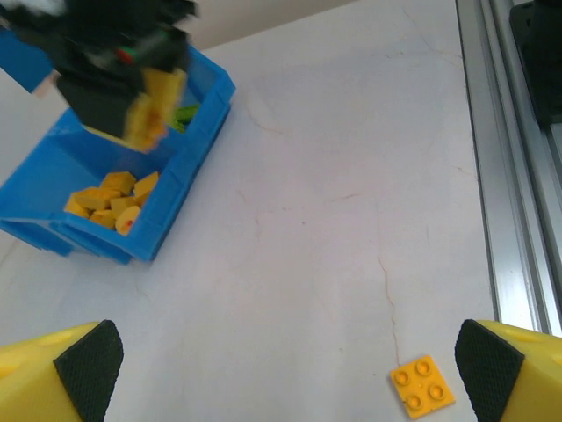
**Question:** Give me the range from the camera to the pale hairline-cracked tabletop at (307, 221). Answer in inches. Just the number.
**Answer:** 14.4

**Question:** Give me the range from the camera to the flat four-stud orange-yellow plate at (421, 385). Answer in inches. Just the number.
**Answer:** 9.1

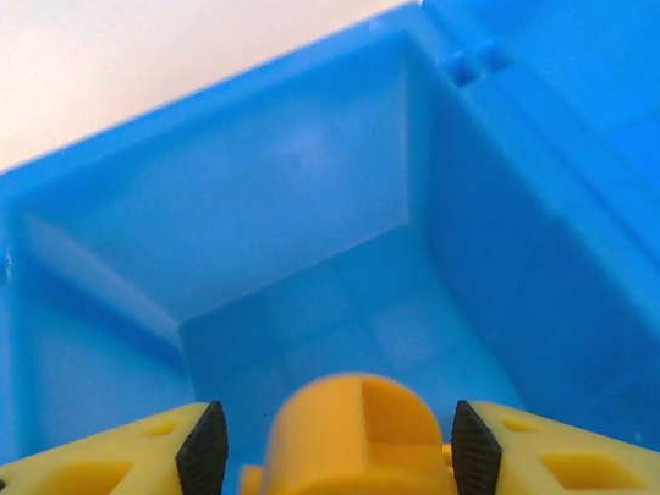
**Question:** Give me the range from the camera to the divider at (512, 199). Answer in inches. Just the number.
**Answer:** 5.1

**Question:** Give me the range from the camera to the spot at (130, 143). Answer in inches. Just the number.
**Answer:** 5.6

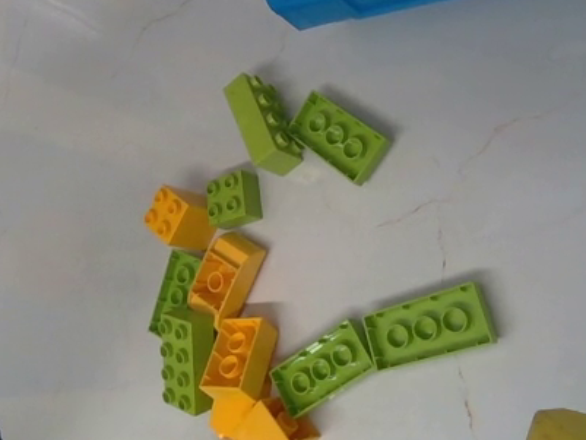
**Question:** Give me the range from the camera to the spot at (488, 218). Answer in inches. Just the number.
**Answer:** 12.0

**Question:** Give me the range from the camera to the spot at (168, 369). Answer in inches. Just the number.
**Answer:** 14.7

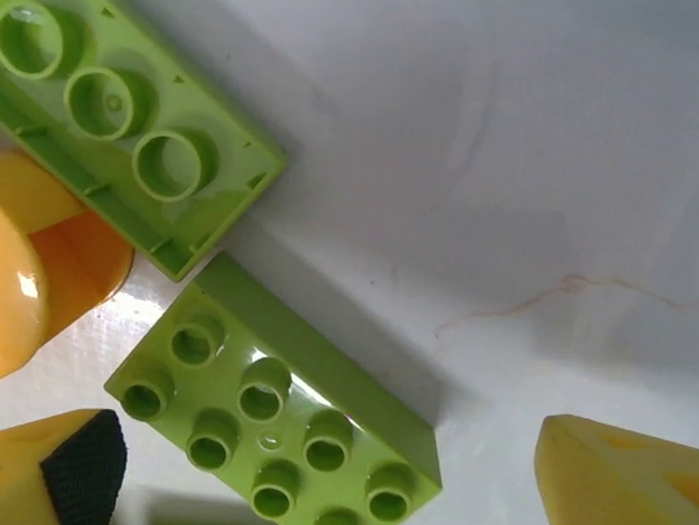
**Question:** Give me the range from the camera to the spot at (659, 443). Answer in inches. Just the number.
**Answer:** 3.2

**Question:** Give me the range from the camera to the spot at (359, 476). Answer in inches. Just the number.
**Answer:** 4.0

